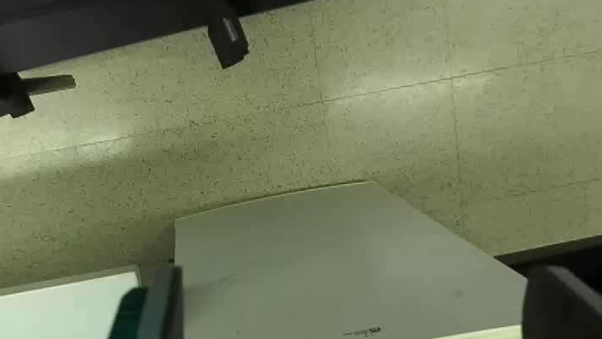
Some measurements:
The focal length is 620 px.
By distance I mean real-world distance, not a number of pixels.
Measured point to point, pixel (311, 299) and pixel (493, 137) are 0.91 metres apart.
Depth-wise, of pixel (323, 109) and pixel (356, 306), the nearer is pixel (356, 306).
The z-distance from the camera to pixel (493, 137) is 1.58 metres.
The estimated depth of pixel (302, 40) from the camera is 1.47 metres.
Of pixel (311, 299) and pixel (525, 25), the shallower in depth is pixel (311, 299).
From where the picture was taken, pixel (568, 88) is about 1.59 metres away.
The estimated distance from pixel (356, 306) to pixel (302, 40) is 0.83 metres.
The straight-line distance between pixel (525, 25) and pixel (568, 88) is 0.19 metres.
